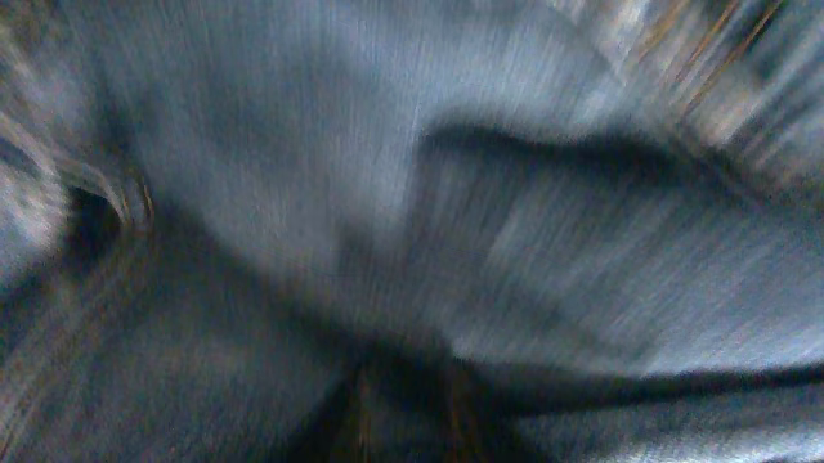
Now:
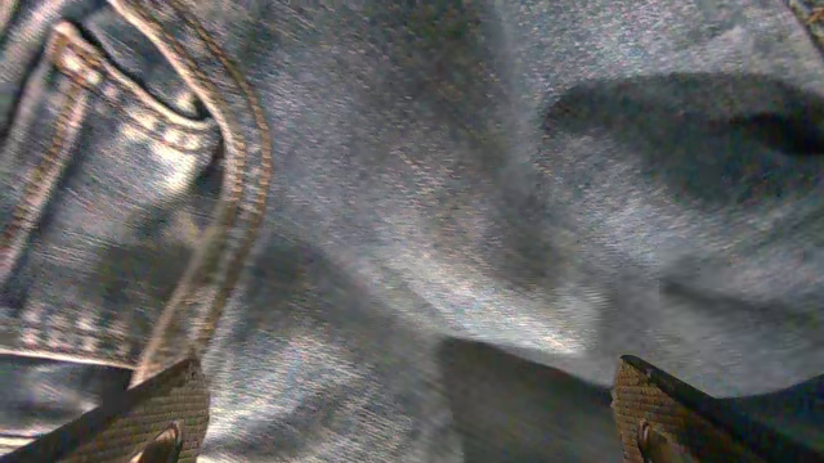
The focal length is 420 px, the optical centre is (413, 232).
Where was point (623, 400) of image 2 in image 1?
on the gripper
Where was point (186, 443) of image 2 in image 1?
on the gripper
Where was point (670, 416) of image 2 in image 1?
on the gripper
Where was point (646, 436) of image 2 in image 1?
on the gripper
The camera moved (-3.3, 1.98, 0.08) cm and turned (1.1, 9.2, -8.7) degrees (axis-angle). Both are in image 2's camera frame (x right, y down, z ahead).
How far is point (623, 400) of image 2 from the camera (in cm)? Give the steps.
In image 1: it moves with the camera, so can't triangulate
Depth ≈ 9.1 cm
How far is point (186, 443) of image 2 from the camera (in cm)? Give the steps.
In image 1: it moves with the camera, so can't triangulate
Depth ≈ 8.6 cm
